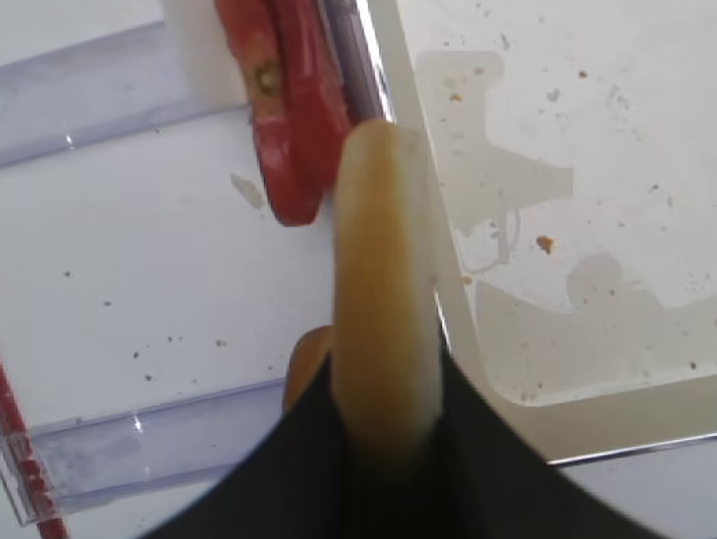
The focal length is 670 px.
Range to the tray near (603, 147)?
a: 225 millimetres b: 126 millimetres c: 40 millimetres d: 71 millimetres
a
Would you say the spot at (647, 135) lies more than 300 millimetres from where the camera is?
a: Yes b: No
b
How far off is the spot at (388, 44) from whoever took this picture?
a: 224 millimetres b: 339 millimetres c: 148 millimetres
a
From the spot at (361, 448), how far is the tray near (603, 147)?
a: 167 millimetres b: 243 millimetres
a
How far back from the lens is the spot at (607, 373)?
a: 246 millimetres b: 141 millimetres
a
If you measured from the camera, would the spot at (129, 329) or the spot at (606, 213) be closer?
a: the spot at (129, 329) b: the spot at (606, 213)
b
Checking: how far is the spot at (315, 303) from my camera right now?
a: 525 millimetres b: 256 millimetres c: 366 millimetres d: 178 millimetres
b
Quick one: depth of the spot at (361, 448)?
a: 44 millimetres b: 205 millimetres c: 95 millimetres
c
